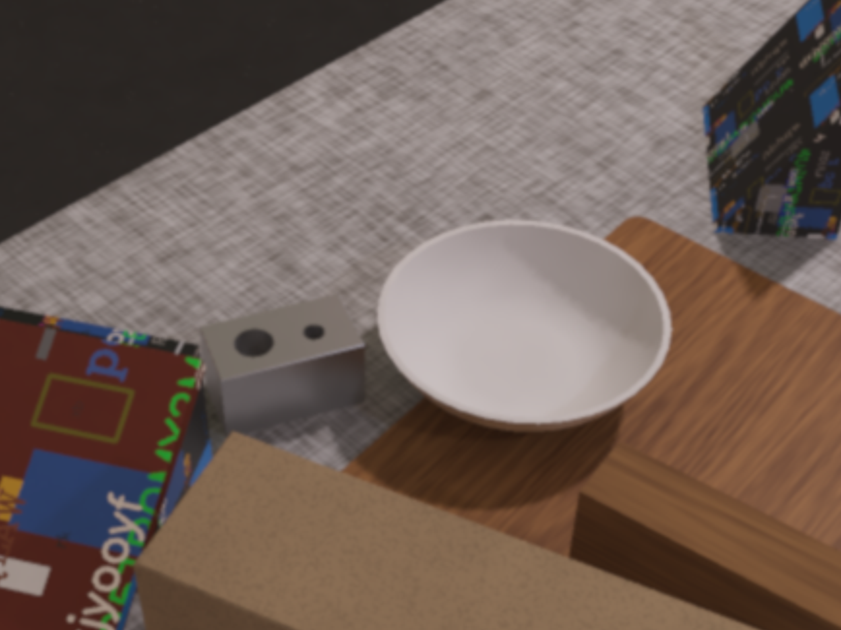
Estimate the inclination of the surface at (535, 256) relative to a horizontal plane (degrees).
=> about 53 deg
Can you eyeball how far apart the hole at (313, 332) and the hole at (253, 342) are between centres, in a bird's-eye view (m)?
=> about 0.027 meters
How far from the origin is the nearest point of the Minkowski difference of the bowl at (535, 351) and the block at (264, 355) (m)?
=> about 0.008 meters
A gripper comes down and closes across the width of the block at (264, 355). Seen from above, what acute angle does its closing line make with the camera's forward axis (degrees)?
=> about 21 deg
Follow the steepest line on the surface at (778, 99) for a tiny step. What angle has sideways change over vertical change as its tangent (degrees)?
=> about 32 deg
